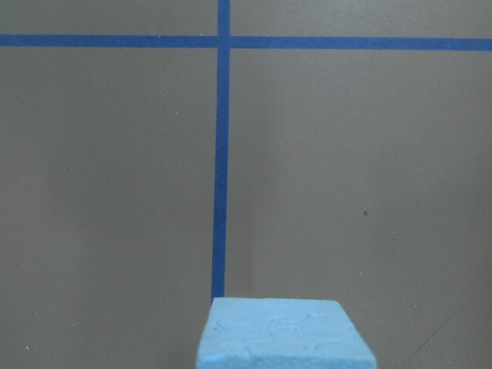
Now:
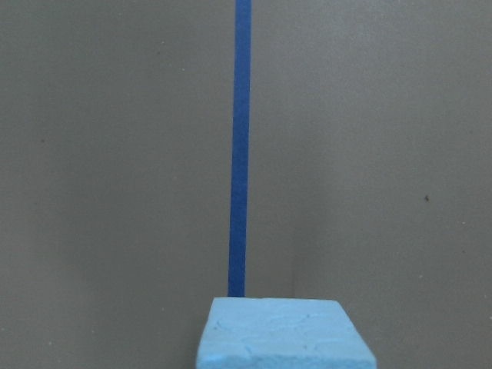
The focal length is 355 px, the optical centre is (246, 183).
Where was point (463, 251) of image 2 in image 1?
[394, 254]
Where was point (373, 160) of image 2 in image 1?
[323, 183]
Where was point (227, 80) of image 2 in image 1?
[211, 121]
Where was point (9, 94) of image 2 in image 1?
[42, 132]
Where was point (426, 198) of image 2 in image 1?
[365, 213]
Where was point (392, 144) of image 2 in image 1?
[338, 171]
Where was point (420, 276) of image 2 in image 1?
[360, 273]
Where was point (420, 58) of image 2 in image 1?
[360, 104]
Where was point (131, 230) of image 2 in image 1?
[136, 237]
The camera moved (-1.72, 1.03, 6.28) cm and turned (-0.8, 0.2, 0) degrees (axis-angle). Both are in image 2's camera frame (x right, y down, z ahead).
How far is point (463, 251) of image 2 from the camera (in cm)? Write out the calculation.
Match in image 1: (394, 254)
Lens distortion: small
Without the rotation = (394, 254) rotated by (0.8, -0.2, 0) degrees = (392, 249)
Disparity in x = 392 - 463 = -71 px
Pixels from centre = 392 - 246 = 146 px
Depth = (focal length * move right - pixels from centre * move ahead) / disparity = (355 * (-1.72) - 146 * 6.28) / (-71) = (-610.6 - 916.88) / (-71) = -1527.48 / (-71) = 21.5 cm
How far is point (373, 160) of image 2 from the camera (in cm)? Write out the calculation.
Match in image 1: (323, 183)
Lens distortion: small
Without the rotation = (323, 183) rotated by (0.8, -0.2, 0) degrees = (322, 178)
Disparity in x = 322 - 373 = -51 px
Pixels from centre = 322 - 246 = 76 px
Depth = (focal length * move right - pixels from centre * move ahead) / disparity = (355 * (-1.72) - 76 * 6.28) / (-51) = (-610.6 - 477.28) / (-51) = -1087.88 / (-51) = 21.3 cm
